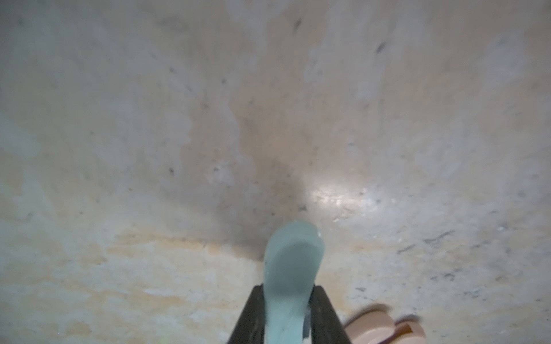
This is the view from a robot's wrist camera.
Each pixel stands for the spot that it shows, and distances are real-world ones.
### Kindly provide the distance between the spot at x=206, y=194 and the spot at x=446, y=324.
199 mm

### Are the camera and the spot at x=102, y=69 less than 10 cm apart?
yep

